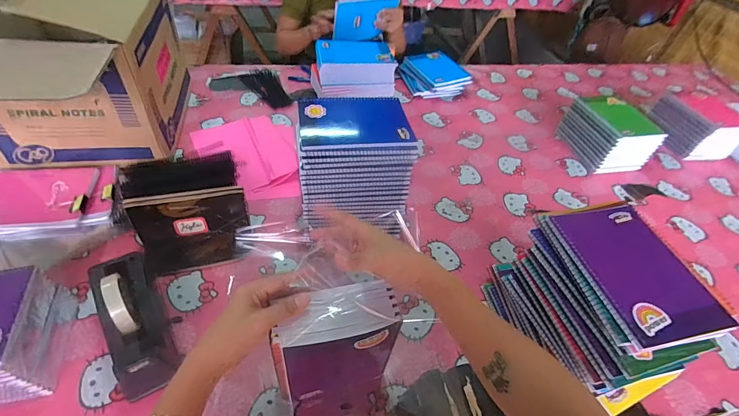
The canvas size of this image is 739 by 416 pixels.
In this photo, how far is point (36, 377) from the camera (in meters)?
0.516

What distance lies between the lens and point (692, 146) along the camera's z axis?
112.4cm

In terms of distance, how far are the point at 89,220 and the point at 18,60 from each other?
12.47 inches

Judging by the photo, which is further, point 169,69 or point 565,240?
point 169,69

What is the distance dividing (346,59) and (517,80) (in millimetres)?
733

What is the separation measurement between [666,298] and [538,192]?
527 millimetres

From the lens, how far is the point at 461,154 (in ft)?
3.434

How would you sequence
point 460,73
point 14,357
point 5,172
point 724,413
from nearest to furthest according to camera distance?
point 14,357 → point 724,413 → point 5,172 → point 460,73

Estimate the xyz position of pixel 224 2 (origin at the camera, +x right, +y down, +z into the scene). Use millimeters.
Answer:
(-780, -1103, 1956)

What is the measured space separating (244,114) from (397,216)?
2.018ft

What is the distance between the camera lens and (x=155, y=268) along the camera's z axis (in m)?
0.689

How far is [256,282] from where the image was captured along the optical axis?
1.431 ft

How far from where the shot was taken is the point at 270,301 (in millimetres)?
450

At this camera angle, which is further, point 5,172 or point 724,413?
point 5,172

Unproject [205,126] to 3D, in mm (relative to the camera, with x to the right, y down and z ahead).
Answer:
(-464, -229, 1028)

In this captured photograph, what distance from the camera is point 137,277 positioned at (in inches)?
22.68

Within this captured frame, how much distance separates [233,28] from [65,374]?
2.383m

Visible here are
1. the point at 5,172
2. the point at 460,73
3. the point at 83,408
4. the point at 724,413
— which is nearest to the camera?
the point at 83,408

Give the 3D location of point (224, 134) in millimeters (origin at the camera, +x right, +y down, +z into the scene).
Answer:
(-396, -200, 997)

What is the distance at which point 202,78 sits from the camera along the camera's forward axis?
119.0 centimetres

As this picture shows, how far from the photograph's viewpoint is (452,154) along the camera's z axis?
1041 mm

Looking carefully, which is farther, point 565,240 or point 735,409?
point 735,409

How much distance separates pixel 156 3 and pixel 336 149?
0.659 metres
